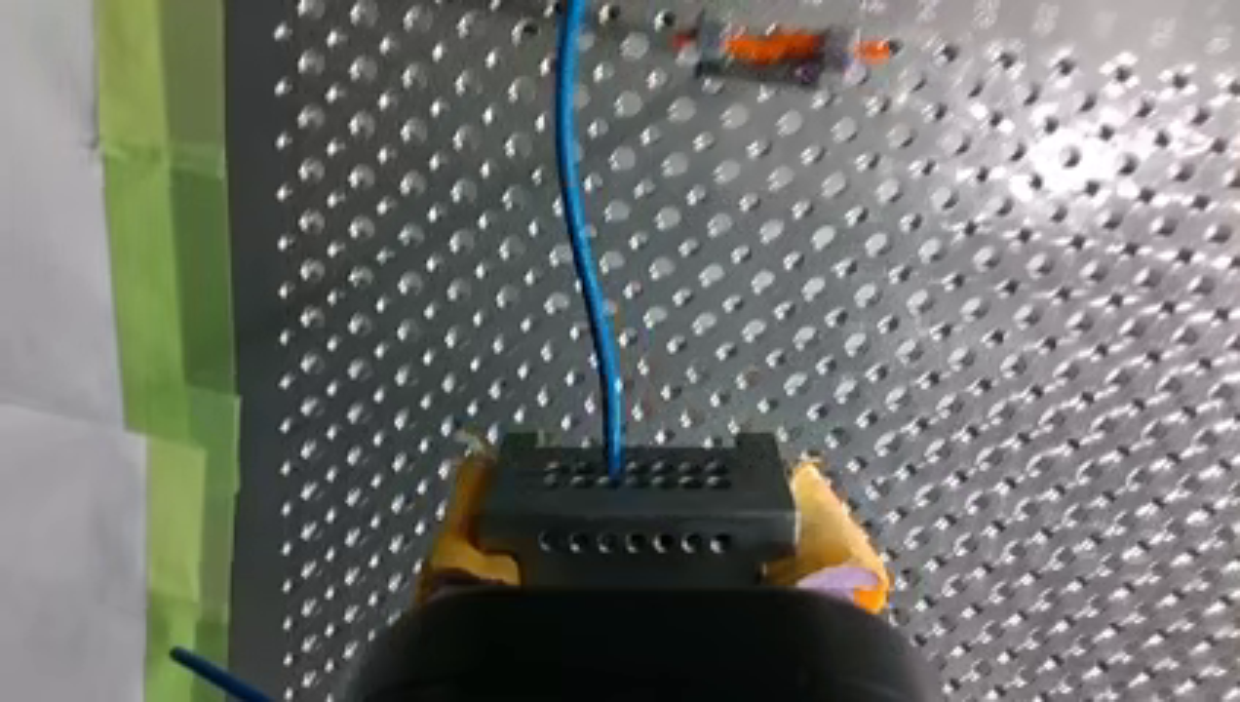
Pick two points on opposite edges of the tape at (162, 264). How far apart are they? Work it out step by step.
Physical span ≈ 4.9 cm
Edge pixels: (120, 352), (231, 348)
Apparent span = √((231 - 120)² + (352 - 348)²) = 111 px
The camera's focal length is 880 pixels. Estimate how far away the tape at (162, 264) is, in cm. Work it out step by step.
Distance from the camera = focal length · physical span / apparent span = 880 · 4.9 / 111 = 38.8 cm
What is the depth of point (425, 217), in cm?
34.4
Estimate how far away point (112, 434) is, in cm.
38.7
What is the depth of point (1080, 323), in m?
0.34
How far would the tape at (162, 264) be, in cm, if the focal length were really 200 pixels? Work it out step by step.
Distance from the camera = focal length · physical span / apparent span = 200 · 4.9 / 111 = 8.8 cm
